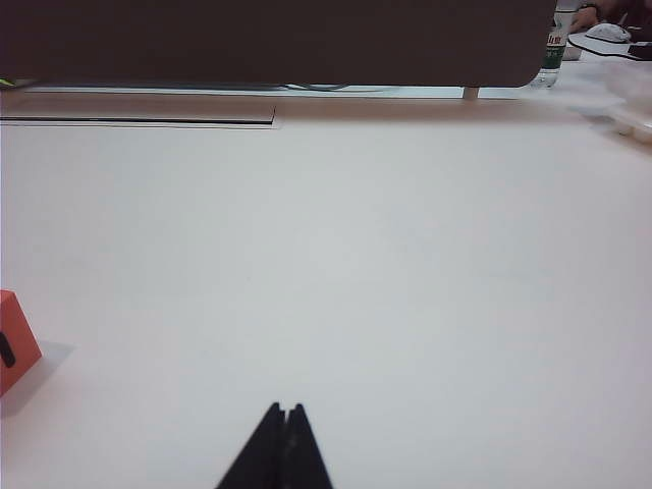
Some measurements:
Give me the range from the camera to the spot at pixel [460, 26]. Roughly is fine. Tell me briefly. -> Looks like 69 centimetres.
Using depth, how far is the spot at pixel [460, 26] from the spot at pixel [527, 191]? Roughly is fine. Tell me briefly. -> Close to 34 centimetres.
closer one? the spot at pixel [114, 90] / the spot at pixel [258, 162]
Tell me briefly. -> I'd say the spot at pixel [258, 162].
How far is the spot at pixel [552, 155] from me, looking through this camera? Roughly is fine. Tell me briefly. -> Maybe 58 centimetres.
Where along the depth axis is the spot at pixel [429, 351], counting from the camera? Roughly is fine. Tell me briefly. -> Maybe 30 centimetres.
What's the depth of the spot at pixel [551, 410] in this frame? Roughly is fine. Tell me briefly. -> 26 centimetres or so.
